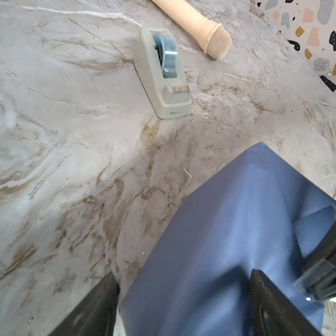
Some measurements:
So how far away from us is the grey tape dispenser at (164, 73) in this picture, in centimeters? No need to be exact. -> 27cm
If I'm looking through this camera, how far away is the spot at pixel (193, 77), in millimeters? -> 336mm
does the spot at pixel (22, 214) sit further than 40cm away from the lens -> nope
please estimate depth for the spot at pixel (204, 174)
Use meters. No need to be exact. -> 0.26m
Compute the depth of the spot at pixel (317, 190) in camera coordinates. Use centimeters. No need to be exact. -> 12cm
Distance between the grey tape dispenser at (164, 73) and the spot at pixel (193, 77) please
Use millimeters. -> 87mm
